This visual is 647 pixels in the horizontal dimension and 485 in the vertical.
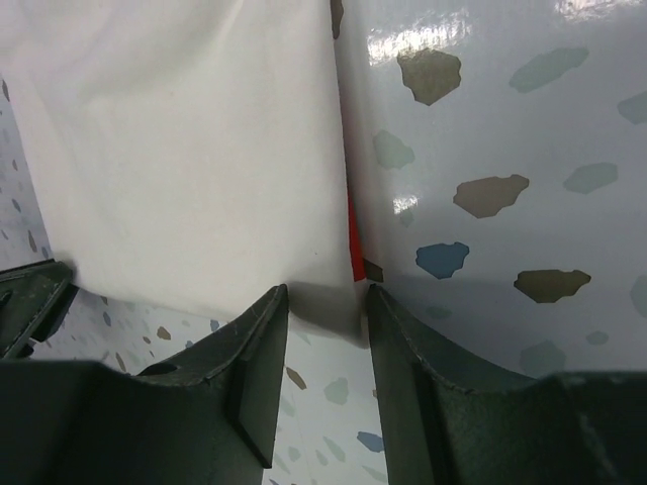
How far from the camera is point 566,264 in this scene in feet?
0.357

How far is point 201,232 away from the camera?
0.182 metres

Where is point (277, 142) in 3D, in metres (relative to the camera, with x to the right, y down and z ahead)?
(-0.019, -0.037, 0.138)

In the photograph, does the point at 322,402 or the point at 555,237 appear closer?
the point at 555,237

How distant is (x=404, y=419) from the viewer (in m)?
0.081

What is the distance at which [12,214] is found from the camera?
0.382m

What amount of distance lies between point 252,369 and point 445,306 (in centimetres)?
7.7

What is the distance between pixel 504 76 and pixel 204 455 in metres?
0.108

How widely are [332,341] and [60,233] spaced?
8.35 inches

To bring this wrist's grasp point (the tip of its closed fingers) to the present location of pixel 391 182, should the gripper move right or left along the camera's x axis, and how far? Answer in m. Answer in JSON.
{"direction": "right", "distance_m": 0.021}

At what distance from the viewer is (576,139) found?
3.84 inches

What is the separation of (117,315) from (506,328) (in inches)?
11.61

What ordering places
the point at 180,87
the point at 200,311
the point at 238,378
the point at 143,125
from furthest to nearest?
the point at 200,311 → the point at 143,125 → the point at 180,87 → the point at 238,378

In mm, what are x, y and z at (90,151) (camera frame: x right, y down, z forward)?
(-132, -54, 215)

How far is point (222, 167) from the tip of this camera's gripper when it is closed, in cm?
6.6

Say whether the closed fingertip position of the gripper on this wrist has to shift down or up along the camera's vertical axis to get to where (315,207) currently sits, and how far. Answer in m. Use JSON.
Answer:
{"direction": "up", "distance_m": 0.032}

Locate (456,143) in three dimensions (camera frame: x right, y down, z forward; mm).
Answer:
(36, -30, 115)

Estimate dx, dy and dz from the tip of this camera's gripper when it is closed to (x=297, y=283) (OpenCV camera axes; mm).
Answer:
(-12, -5, 4)

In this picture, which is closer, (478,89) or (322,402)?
(478,89)

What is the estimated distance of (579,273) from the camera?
4.23 inches

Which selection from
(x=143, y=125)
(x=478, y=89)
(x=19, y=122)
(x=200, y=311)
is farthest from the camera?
(x=19, y=122)

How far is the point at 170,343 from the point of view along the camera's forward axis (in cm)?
27.5

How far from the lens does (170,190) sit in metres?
0.186

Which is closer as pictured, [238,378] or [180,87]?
[238,378]

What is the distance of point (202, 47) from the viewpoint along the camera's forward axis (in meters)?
0.143

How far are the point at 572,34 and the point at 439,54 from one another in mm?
32

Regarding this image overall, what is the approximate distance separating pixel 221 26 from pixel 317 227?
76mm
